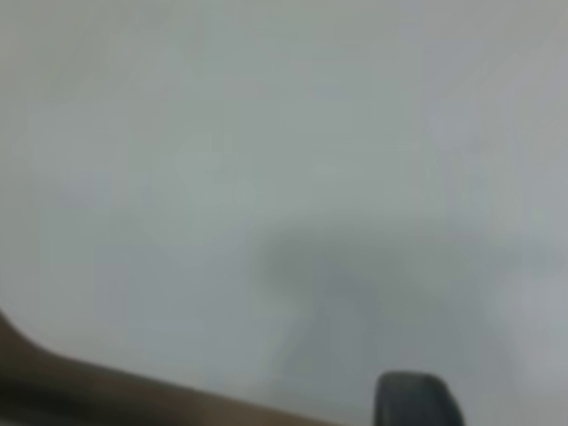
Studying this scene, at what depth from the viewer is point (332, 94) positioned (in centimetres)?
44.8

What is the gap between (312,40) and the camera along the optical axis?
1.467ft

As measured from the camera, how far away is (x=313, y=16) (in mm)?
447

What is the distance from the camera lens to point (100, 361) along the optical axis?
442 millimetres

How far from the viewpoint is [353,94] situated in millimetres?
448

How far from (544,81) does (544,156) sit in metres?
0.03

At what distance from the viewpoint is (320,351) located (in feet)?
1.47

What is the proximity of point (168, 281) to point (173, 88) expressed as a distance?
0.273 ft

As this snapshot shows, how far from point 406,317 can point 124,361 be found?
4.79 inches

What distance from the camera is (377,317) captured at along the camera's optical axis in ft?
1.48

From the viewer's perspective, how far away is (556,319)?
45.4 centimetres

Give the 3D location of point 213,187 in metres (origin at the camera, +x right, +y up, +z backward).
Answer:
(-0.030, 0.011, -0.445)

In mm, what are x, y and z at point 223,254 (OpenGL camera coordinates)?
(-26, -18, -445)

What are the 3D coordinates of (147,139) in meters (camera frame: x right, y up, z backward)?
(-0.058, 0.032, -0.443)

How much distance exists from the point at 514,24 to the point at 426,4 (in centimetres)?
3.8

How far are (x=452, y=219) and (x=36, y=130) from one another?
18.2 centimetres

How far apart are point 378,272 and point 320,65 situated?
0.09 m

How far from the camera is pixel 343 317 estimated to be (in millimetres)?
449
